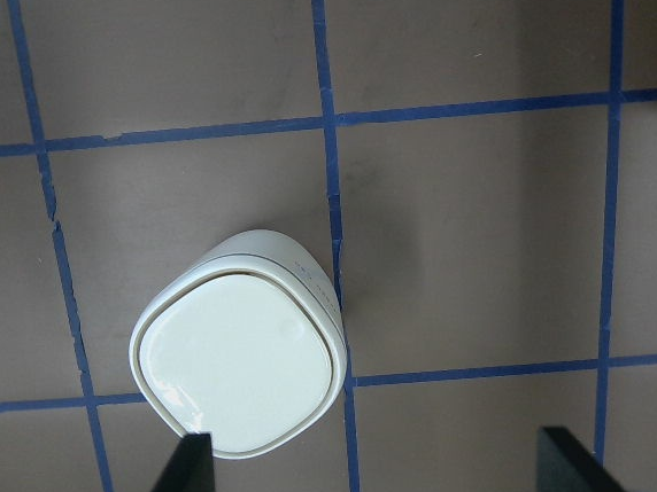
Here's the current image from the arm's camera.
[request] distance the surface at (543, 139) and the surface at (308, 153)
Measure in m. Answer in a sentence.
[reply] In the real scene, the surface at (543, 139) and the surface at (308, 153) are separated by 0.198 metres, point to point.
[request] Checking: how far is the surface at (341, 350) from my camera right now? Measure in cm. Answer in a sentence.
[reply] The surface at (341, 350) lies at roughly 34.9 centimetres from the camera.
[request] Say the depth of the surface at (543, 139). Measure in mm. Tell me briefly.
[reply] The surface at (543, 139) is at a depth of 447 millimetres.
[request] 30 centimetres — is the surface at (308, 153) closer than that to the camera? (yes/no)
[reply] no
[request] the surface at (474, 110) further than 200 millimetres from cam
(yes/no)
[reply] yes
